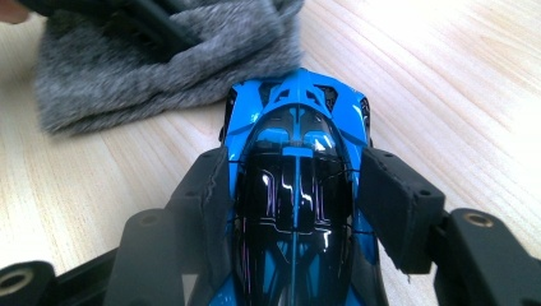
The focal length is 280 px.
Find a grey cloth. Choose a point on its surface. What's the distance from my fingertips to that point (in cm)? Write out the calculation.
Where the fingertips would meet: at (292, 168), depth ≈ 11.2 cm
Grey cloth: at (103, 88), depth ≈ 13.9 cm
Forward = object depth - fingertip depth = 13.9 - 11.2 = 2.7 cm
Right of the fingertips ≈ -9.3 cm
Down from the fingertips ≈ -3.9 cm
Straight-line distance = sqrt(forward^2 + right^2 + down^2) = sqrt(2.7^2 + (-9.3)^2 + (-3.9)^2) = 10.4 cm
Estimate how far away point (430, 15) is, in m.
0.193
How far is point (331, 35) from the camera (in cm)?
18.4
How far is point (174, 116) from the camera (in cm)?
15.4
